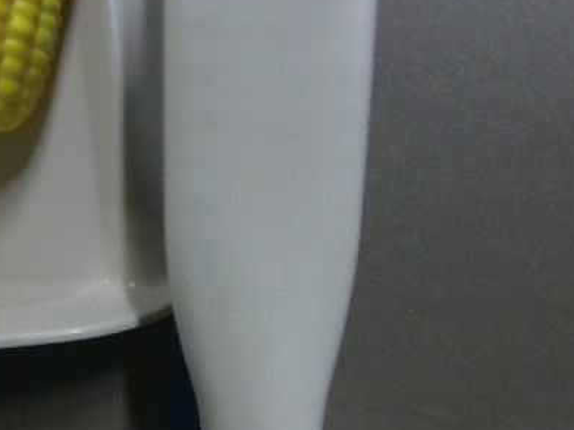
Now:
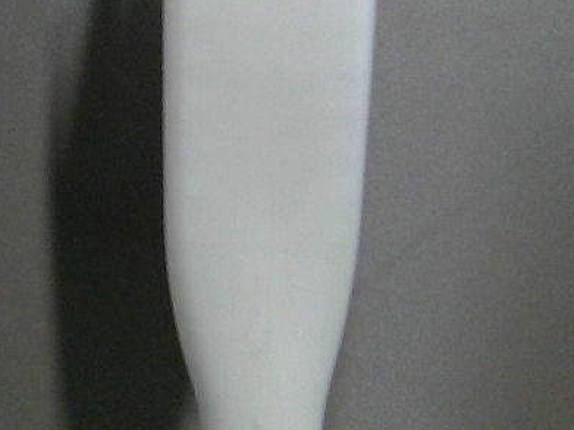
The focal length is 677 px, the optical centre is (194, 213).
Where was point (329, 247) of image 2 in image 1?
moved
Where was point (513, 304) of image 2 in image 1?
out of view
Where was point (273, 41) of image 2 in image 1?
moved
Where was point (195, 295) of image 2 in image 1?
moved
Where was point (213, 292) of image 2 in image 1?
moved
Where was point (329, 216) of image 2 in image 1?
moved
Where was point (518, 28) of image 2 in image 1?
out of view
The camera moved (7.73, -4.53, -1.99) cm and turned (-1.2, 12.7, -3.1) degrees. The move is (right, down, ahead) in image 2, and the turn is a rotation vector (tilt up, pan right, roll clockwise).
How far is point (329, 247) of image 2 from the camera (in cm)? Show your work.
In image 1: it moved, so can't triangulate
Depth ≈ 12.2 cm
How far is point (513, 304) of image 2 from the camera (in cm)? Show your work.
In image 1: out of view, so can't triangulate
Depth ≈ 22.6 cm
